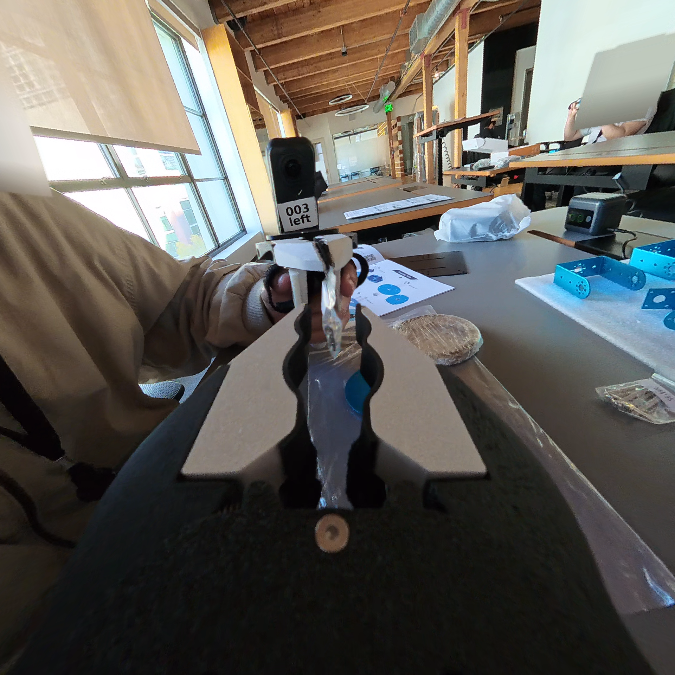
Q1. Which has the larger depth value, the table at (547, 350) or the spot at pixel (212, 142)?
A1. The spot at pixel (212, 142) sits farther back.

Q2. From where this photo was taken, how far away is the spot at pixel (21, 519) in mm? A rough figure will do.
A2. Close to 238 mm.

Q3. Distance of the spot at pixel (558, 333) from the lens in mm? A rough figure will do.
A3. It's 293 mm away.

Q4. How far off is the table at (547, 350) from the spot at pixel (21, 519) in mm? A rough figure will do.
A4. It's about 491 mm.

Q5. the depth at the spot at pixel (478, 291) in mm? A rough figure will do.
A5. About 411 mm.

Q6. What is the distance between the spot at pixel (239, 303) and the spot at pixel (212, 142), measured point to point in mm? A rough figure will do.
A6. They're about 5001 mm apart.

